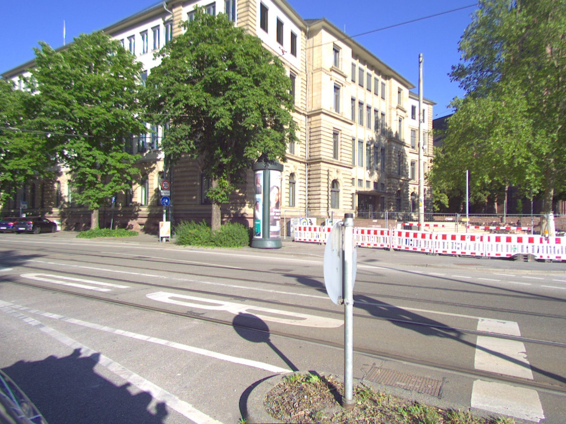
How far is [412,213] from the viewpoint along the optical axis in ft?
170

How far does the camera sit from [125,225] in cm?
3328

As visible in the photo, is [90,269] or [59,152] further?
[59,152]

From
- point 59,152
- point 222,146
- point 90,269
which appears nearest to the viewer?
point 90,269

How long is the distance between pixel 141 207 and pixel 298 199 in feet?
46.7

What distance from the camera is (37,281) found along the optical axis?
27.4ft

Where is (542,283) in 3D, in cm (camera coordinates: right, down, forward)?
(643, 172, 870)

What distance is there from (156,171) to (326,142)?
51.3 feet

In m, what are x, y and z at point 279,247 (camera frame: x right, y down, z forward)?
(-0.16, 1.77, 18.30)

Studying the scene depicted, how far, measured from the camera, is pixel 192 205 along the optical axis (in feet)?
93.1

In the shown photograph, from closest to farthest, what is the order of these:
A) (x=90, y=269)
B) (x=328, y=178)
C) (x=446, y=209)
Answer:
(x=90, y=269)
(x=328, y=178)
(x=446, y=209)

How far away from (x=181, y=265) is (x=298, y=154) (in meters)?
23.1

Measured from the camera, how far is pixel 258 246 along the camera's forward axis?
1811cm

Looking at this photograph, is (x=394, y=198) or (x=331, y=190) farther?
(x=394, y=198)

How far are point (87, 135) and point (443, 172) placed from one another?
28.4 meters

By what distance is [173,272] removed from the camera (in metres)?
9.98

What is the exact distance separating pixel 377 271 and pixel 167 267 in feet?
21.2

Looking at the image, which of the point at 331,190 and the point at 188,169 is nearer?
the point at 188,169

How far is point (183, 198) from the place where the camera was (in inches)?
1132

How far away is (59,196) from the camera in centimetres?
3961

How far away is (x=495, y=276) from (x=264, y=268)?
22.1ft

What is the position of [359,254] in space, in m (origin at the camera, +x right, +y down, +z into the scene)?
(3.61, 1.95, 16.63)

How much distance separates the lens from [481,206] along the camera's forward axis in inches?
2748
